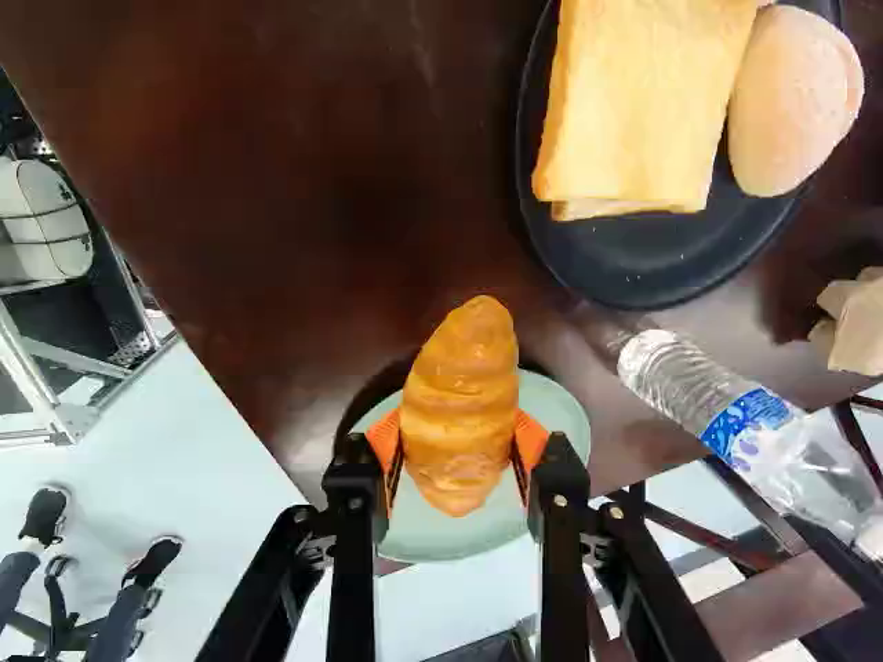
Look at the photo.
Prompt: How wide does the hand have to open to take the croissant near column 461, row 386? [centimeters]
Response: 5.5 centimeters

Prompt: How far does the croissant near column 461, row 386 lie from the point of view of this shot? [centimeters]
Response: 15.1 centimeters

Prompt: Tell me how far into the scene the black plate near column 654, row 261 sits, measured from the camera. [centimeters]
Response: 26.4 centimeters

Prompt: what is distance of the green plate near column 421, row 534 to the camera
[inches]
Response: 14.0 inches

